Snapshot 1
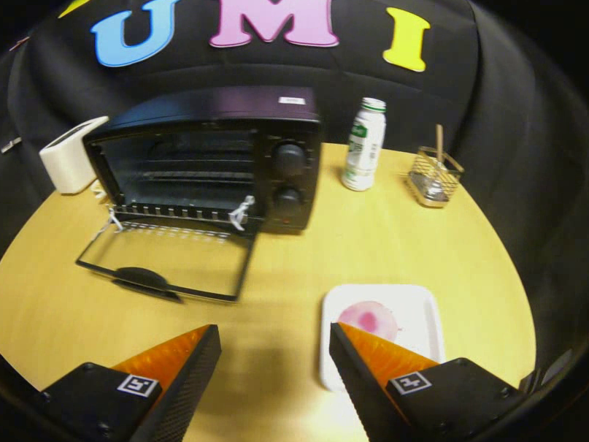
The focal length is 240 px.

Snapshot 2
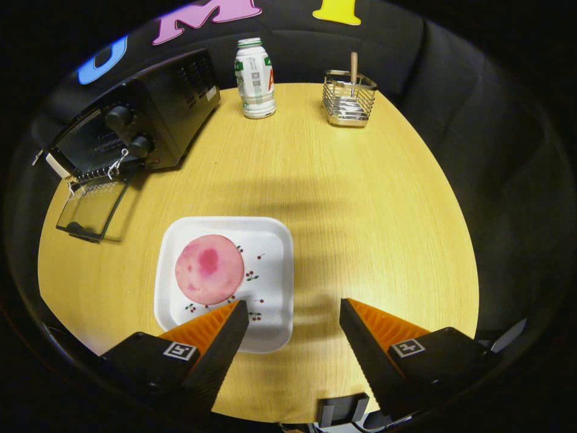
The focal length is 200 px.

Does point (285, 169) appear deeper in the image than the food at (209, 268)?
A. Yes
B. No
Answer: A. Yes
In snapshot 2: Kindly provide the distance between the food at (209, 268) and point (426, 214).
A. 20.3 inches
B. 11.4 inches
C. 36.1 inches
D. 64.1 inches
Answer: B. 11.4 inches
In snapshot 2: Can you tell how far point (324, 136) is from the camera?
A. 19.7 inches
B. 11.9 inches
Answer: B. 11.9 inches
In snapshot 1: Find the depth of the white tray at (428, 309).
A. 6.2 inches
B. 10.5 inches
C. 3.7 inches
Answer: B. 10.5 inches
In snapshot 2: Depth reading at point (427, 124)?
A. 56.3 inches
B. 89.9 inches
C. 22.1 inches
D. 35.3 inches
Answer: C. 22.1 inches
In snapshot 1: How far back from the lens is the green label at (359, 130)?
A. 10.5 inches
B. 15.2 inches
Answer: B. 15.2 inches
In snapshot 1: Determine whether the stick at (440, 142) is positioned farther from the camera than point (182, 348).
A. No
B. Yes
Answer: B. Yes
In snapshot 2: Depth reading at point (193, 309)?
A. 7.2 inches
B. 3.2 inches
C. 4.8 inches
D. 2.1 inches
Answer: A. 7.2 inches
